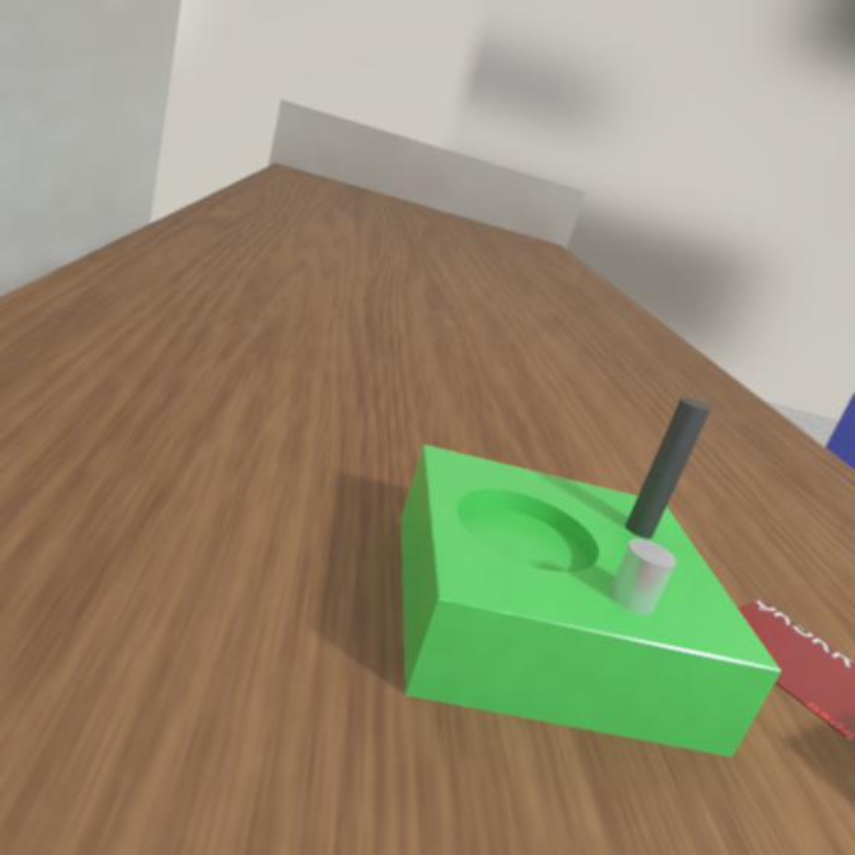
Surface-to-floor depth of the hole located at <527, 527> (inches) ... 0.3 inches
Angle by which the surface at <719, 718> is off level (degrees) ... 90 deg
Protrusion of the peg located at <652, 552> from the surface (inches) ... 0.7 inches
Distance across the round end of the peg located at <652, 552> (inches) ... 0.6 inches
